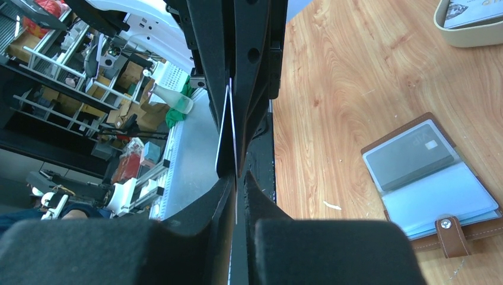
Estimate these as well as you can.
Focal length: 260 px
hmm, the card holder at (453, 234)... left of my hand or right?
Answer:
Aligning the TCP with the card holder at (453, 234) requires a shift to the right.
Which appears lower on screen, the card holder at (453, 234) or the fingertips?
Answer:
The card holder at (453, 234) is lower in the picture.
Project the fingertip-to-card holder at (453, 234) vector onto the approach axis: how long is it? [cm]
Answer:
Depth-wise, along the approach, the card holder at (453, 234) lies in front of the fingers by 0.9 centimeters.
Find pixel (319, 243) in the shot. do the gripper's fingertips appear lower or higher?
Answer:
In the shot, the gripper's fingertips appear higher than pixel (319, 243).
